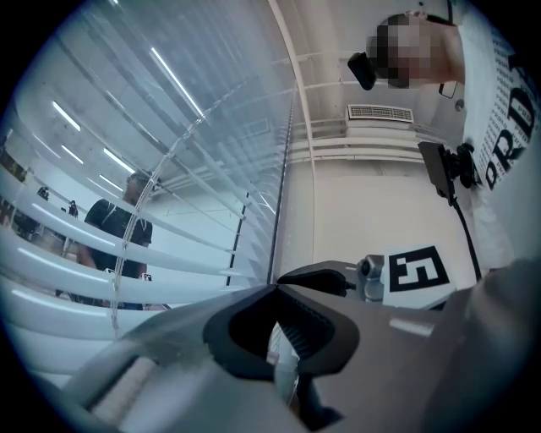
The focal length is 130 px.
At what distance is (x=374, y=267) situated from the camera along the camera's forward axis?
108 millimetres

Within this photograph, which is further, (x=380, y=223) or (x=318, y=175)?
(x=318, y=175)

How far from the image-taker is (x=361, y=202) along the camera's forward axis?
4.923 feet

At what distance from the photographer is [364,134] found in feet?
4.61

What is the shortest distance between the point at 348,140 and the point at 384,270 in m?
2.00

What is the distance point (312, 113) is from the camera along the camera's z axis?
1.66 meters

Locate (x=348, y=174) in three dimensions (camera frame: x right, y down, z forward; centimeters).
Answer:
(115.6, -66.3, 172.8)

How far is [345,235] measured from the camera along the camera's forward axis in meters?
1.40

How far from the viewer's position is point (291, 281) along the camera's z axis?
0.17 meters

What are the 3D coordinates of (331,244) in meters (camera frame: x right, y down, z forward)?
(0.691, 0.318, 1.407)

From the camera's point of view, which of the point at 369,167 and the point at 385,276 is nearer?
the point at 385,276

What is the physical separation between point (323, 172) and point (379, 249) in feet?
4.36

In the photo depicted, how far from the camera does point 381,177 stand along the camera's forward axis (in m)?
1.54

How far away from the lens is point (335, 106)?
57.81 inches

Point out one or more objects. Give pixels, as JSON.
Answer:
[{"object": "person", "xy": [115, 231]}, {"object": "black cable", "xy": [467, 232]}, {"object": "beaded cord", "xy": [133, 217]}, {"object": "blinds", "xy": [101, 278]}, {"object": "white printed shirt", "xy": [518, 111]}]

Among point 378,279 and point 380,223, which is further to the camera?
point 380,223

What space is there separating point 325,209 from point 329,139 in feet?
3.27

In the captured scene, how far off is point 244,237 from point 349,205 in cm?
173.3
